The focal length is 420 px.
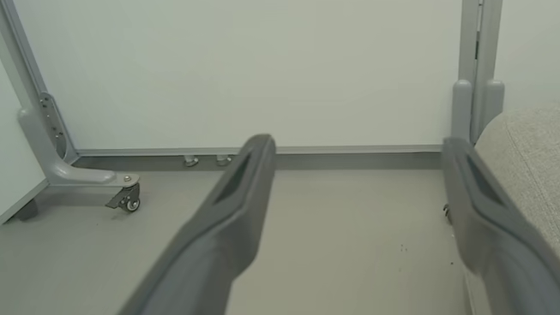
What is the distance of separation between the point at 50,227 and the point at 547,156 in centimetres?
100.9

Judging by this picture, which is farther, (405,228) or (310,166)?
(310,166)

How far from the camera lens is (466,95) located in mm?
830

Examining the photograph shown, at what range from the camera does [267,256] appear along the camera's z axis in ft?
2.702

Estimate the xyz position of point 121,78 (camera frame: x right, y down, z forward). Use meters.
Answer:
(-0.358, -0.183, 1.004)

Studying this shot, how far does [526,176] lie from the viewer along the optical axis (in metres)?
0.398

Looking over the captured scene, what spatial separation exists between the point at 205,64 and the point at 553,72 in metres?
0.736

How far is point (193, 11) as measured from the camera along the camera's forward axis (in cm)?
88.3

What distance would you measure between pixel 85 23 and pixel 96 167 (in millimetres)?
388

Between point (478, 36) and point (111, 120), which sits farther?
point (111, 120)

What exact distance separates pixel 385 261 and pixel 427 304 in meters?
0.111

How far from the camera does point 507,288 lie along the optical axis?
0.223 ft

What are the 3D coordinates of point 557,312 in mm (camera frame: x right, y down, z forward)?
(42, 24, 60)

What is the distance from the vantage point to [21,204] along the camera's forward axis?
3.176 feet

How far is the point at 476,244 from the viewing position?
0.268ft

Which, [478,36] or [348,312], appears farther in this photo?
[478,36]

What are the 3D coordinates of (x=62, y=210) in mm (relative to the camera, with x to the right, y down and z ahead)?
(-503, 120, 1075)

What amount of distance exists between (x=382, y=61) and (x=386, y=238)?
1.179 ft

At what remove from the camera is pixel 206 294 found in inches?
2.97

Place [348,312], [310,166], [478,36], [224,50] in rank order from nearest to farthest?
1. [348,312]
2. [478,36]
3. [224,50]
4. [310,166]

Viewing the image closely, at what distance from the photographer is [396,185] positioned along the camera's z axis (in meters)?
0.938

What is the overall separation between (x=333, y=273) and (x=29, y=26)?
0.847 meters

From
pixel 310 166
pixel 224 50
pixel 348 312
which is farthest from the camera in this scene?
pixel 310 166
